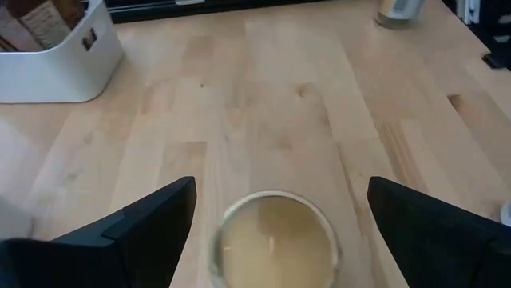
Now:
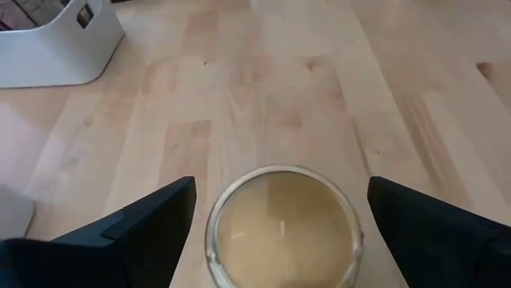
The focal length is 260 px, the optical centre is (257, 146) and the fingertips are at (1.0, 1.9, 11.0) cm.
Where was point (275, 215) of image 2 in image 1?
[267, 233]
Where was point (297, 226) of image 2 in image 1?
[285, 244]
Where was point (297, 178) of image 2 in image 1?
[287, 202]
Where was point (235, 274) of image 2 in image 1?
[235, 286]
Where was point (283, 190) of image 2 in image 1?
[275, 212]
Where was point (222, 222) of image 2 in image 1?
[224, 240]
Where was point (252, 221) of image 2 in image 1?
[248, 238]
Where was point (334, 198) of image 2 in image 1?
[317, 219]
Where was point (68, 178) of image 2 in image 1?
[66, 193]
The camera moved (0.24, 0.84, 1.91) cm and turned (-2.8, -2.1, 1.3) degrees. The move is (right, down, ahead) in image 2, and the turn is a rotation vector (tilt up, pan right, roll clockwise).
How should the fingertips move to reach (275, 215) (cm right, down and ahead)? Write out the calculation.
Same point in image 1: (267, 233)
Lens distortion: small
Without the rotation = (267, 233) rotated by (2.8, 2.1, -1.3) degrees = (278, 219)
Disparity in y = 219 - 215 = 4 px, too small to triangulate
Depth ≈ 9.9 cm
Right of the camera = (x - centre x) * depth / focal length = (275 - 257) * 9.9 / 260 = 0.7 cm
Down from the camera = (y - centre y) * depth / focal length = (215 - 146) * 9.9 / 260 = 2.6 cm
Offset = (right, down, depth) - fingertips = (0.7, 2.6, 9.9) - (1.0, 1.9, 11.0) = (-0.3, 0.7, -1.1) cm
Would the fingertips close on that exact spot? yes
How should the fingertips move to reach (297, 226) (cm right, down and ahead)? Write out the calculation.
Same point in image 1: (285, 244)
Lens distortion: small
Without the rotation = (285, 244) rotated by (2.8, 2.1, -1.3) degrees = (296, 229)
Disparity in y = 229 - 226 = 3 px, too small to triangulate
Depth ≈ 9.7 cm
Right of the camera = (x - centre x) * depth / focal length = (297 - 257) * 9.7 / 260 = 1.5 cm
Down from the camera = (y - centre y) * depth / focal length = (226 - 146) * 9.7 / 260 = 3.0 cm
Offset = (right, down, depth) - fingertips = (1.5, 3.0, 9.7) - (1.0, 1.9, 11.0) = (0.5, 1.1, -1.3) cm
Would the fingertips close on that exact spot? yes
